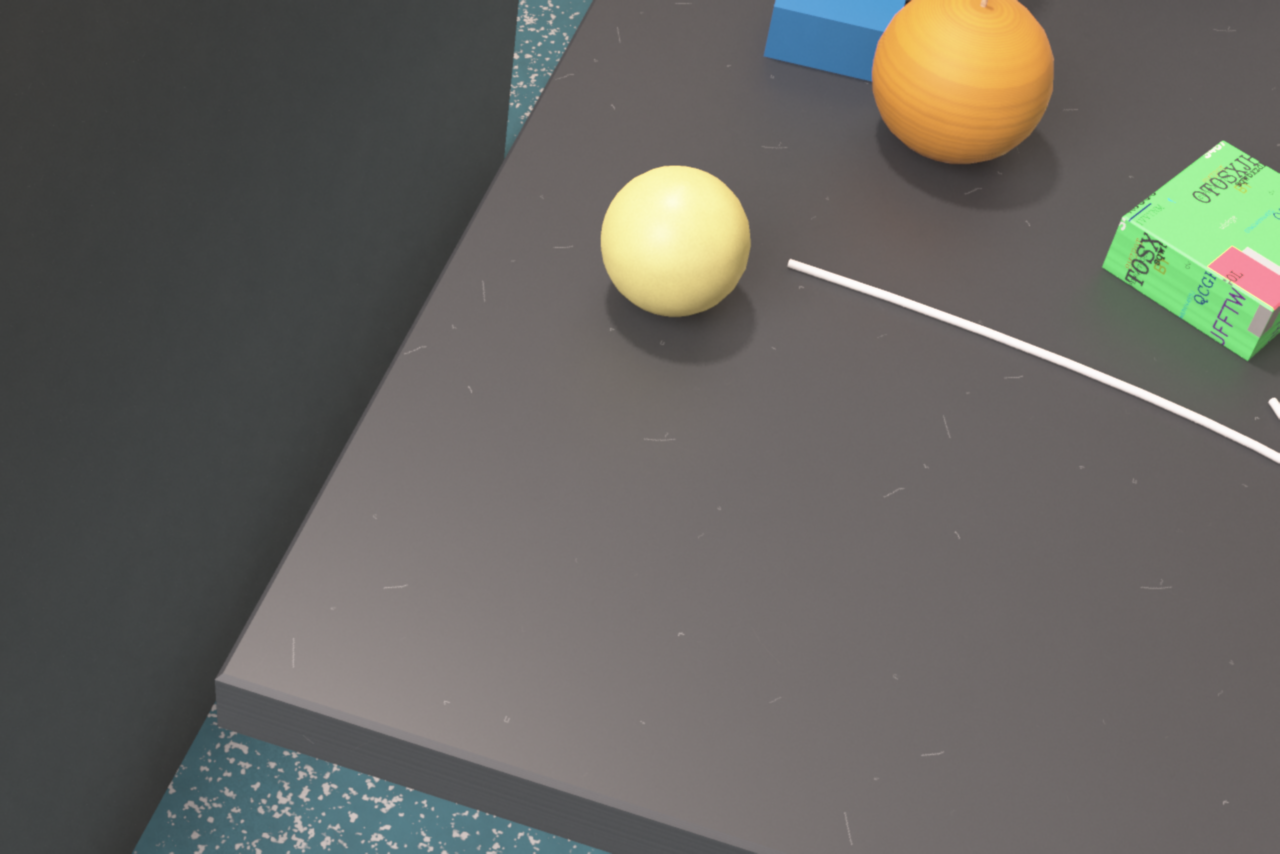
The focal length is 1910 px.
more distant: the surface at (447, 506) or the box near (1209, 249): the box near (1209, 249)
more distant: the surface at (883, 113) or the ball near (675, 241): the surface at (883, 113)
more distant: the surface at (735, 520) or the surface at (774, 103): the surface at (774, 103)
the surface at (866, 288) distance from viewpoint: 760 mm
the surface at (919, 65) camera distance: 782 mm
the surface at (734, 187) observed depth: 797 mm
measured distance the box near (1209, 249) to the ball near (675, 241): 224 mm
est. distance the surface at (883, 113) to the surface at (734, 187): 72 mm
